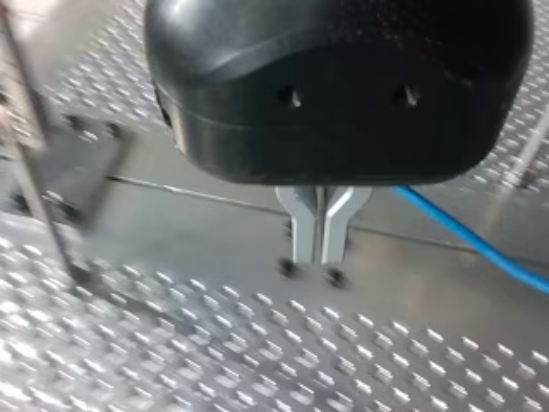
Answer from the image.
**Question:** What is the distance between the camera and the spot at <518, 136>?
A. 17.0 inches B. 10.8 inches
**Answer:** A

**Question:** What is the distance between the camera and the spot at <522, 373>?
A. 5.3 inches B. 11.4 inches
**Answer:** B

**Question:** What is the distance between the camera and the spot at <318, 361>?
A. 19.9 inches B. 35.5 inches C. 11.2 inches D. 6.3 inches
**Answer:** C

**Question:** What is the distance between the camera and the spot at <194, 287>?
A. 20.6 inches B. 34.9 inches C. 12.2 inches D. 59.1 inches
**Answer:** C

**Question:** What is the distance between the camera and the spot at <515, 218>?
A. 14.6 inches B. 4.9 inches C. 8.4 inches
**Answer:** A

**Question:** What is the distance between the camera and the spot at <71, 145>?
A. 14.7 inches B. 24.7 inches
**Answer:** A

